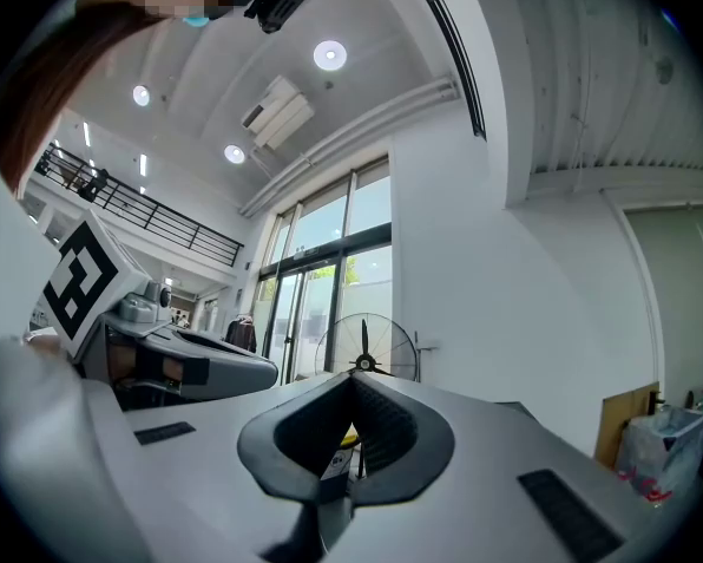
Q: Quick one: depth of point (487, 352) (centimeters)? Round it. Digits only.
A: 101
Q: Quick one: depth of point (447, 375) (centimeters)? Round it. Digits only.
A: 112
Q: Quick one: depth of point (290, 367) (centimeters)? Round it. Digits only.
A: 241
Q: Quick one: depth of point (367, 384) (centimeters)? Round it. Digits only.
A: 9
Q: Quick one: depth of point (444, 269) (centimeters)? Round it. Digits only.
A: 140
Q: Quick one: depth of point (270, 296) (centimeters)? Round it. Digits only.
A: 339
